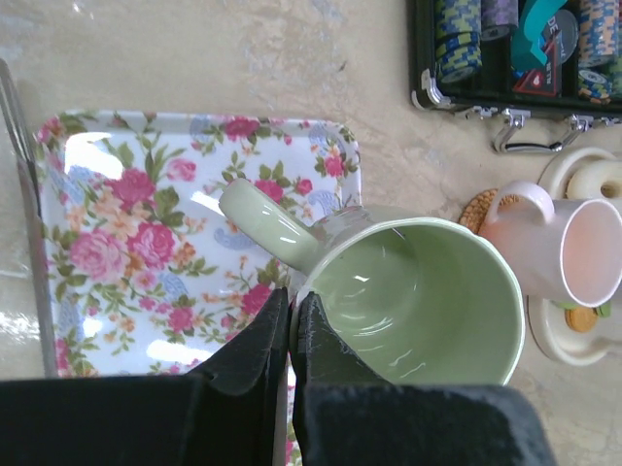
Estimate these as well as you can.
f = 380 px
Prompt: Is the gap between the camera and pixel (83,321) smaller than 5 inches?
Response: No.

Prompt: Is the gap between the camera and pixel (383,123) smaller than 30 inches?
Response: Yes.

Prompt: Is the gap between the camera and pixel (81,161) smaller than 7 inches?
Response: No.

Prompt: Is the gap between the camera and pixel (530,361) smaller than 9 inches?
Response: No.

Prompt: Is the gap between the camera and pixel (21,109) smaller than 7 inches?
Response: No.

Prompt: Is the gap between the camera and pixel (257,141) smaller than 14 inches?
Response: Yes.

